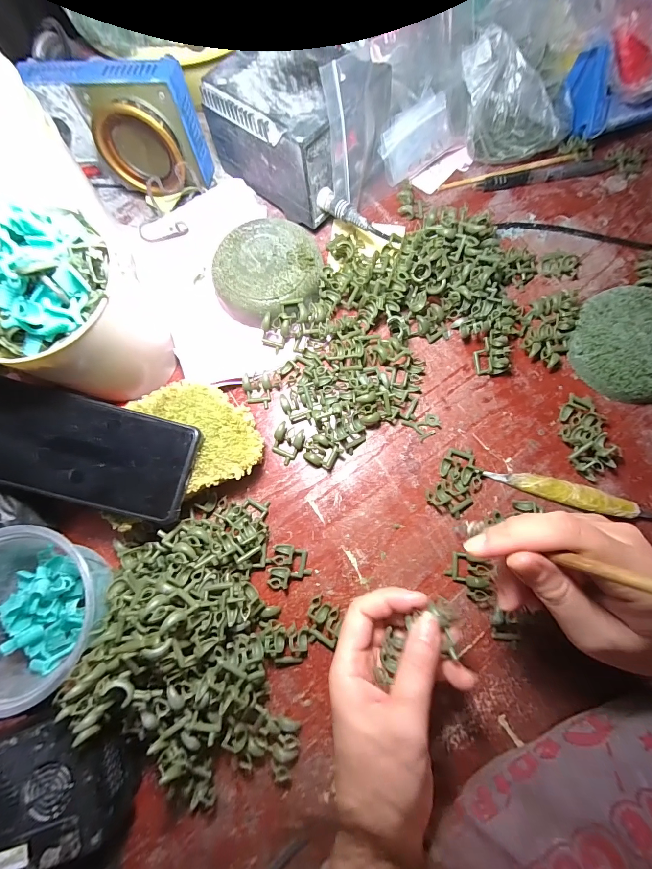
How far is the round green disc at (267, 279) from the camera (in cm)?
33.6
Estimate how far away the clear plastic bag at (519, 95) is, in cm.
35.0
